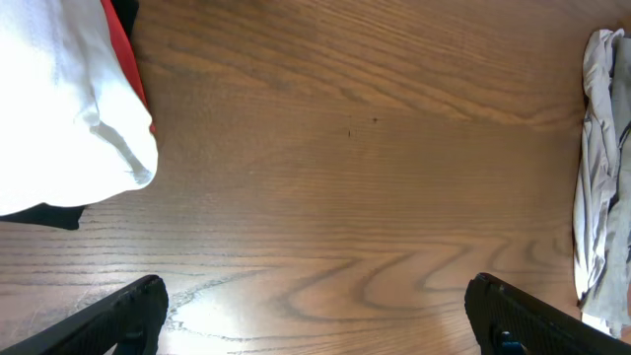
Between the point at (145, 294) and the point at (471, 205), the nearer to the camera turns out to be the point at (145, 294).
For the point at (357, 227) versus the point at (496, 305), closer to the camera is the point at (496, 305).
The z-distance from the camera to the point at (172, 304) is 292 mm.
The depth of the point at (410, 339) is 428 mm.
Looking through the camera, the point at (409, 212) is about 407 mm away.
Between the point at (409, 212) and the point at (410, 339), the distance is 175 mm.
